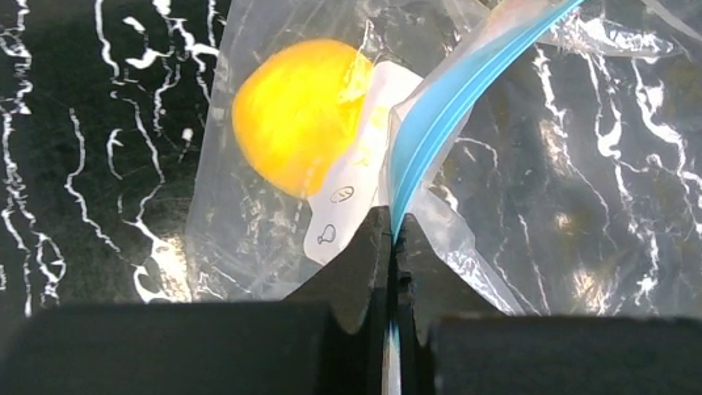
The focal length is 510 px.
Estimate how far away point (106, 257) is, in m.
0.277
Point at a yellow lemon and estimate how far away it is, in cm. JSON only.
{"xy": [297, 109], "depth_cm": 26.3}
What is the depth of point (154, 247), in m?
0.282
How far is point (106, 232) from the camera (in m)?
0.277
